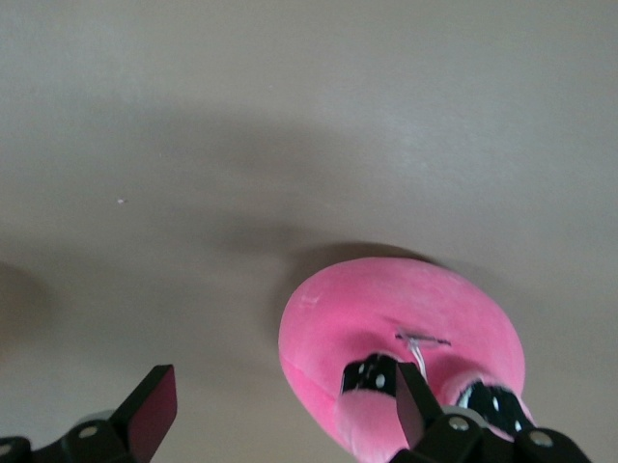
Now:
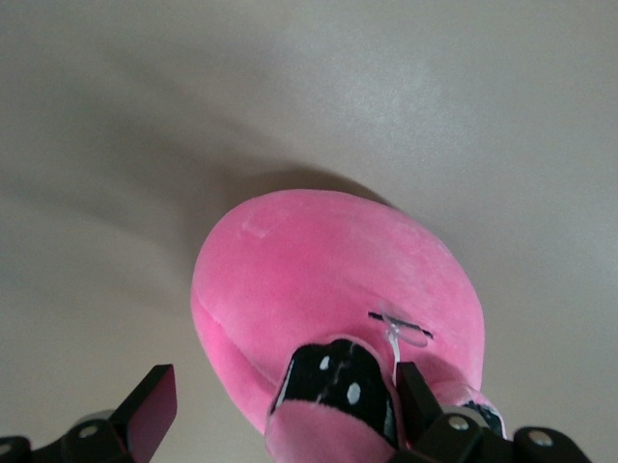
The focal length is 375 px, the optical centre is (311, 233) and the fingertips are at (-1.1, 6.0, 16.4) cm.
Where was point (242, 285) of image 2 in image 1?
[308, 338]
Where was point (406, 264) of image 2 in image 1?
[420, 296]
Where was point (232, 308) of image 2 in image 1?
[304, 355]
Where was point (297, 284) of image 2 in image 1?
[342, 327]
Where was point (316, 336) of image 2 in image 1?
[359, 357]
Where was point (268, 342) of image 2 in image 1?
[332, 371]
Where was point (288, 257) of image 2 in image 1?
[333, 310]
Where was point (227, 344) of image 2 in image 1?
[308, 383]
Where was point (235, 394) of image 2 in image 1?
[320, 419]
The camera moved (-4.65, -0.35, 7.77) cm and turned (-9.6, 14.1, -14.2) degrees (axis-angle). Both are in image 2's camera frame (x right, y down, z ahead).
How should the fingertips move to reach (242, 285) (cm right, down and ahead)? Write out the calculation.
Match in image 1: (308, 338)
Lens distortion: small
Corrected for the turn = (308, 338) rotated by (9.6, -14.1, 14.2) degrees = (197, 260)
Disparity in x = 197 - 242 = -45 px
Pixels from centre = 197 - 311 = -114 px
Depth = (focal length · move right - pixels from centre · move ahead) / disparity = (375 · (-4.65) - (-114) · 7.77) / (-45) = (-1743.75 - (-885.78)) / (-45) = -857.97 / (-45) = 19.1 cm
Right of the camera = (x - centre x) · depth / focal length = (242 - 311) · 19.1 / 375 = -3.5 cm
Down from the camera = (y - centre y) · depth / focal length = (285 - 233) · 19.1 / 375 = 2.6 cm
Offset = (right, down, depth) - fingertips = (-3.5, 2.6, 19.1) - (-1.1, 6.0, 16.4) = (-2.4, -3.4, 2.7) cm
Is that point where the fingertips would close? no
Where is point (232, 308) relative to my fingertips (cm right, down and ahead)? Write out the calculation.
Match in image 1: (304, 355)
Lens distortion: small
Corrected for the turn = (304, 355) rotated by (9.6, -14.1, 14.2) degrees = (190, 276)
Disparity in x = 190 - 232 = -42 px
Pixels from centre = 190 - 311 = -121 px
Depth = (focal length · move right - pixels from centre · move ahead) / disparity = (375 · (-4.65) - (-121) · 7.77) / (-42) = (-1743.75 - (-940.17)) / (-42) = -803.58 / (-42) = 19.1 cm
Right of the camera = (x - centre x) · depth / focal length = (232 - 311) · 19.1 / 375 = -4.0 cm
Down from the camera = (y - centre y) · depth / focal length = (308 - 233) · 19.1 / 375 = 3.8 cm
Offset = (right, down, depth) - fingertips = (-4.0, 3.8, 19.1) - (-1.1, 6.0, 16.4) = (-2.9, -2.2, 2.7) cm
Is that point where the fingertips would close? no
